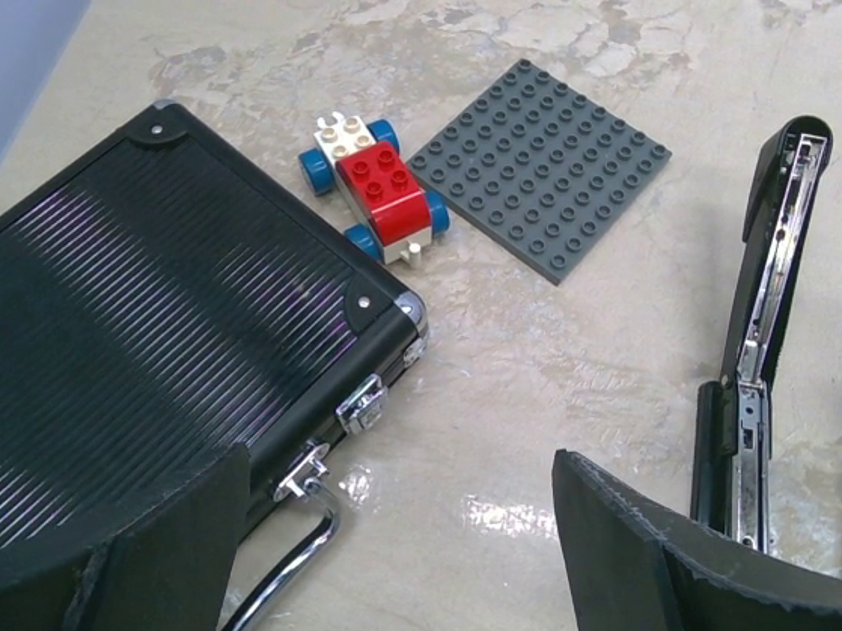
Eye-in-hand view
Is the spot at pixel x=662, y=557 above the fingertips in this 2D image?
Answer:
no
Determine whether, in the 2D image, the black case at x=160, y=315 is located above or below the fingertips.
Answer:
above
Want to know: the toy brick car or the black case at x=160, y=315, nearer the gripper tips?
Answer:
black case
